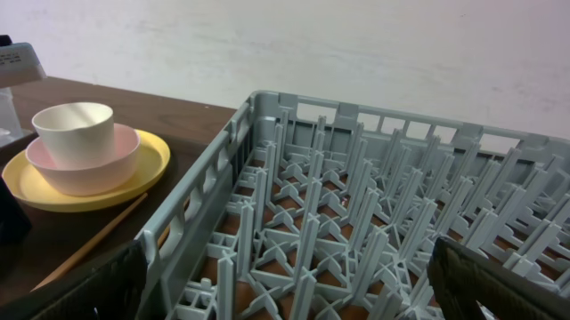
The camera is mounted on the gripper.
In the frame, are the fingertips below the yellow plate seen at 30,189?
Yes.
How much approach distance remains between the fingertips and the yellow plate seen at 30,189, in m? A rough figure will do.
0.21 metres ahead.
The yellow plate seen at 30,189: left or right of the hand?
For the yellow plate seen at 30,189, it's left.
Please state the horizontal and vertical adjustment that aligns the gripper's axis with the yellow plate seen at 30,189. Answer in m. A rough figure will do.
Move the gripper 0.30 metres left and 0.10 metres down.
